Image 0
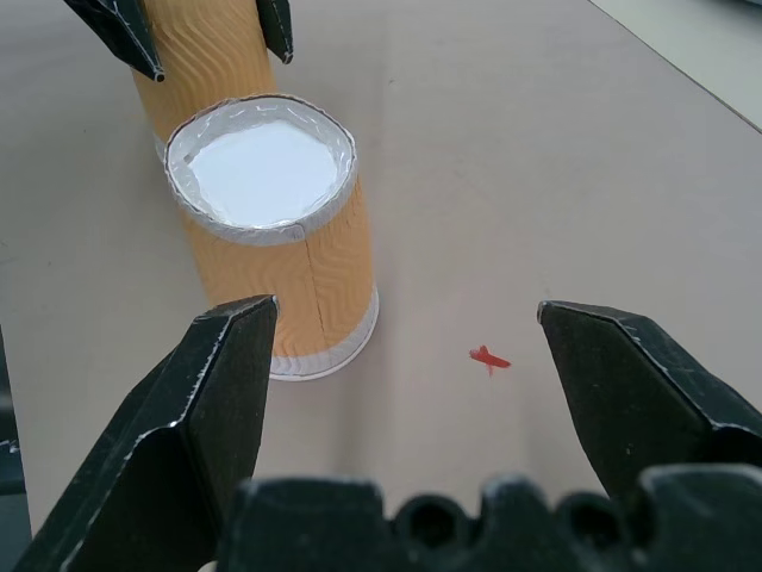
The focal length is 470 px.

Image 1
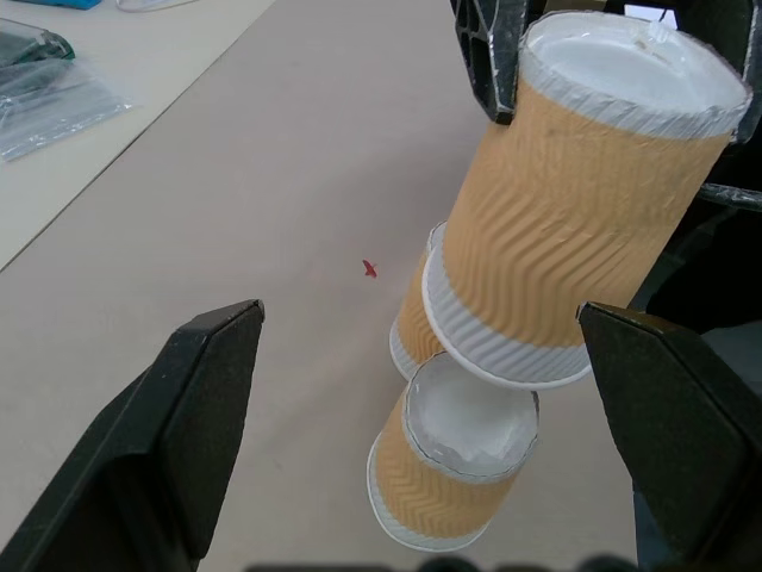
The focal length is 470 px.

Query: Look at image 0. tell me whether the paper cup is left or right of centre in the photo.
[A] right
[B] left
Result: B
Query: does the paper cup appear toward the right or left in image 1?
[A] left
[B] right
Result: B
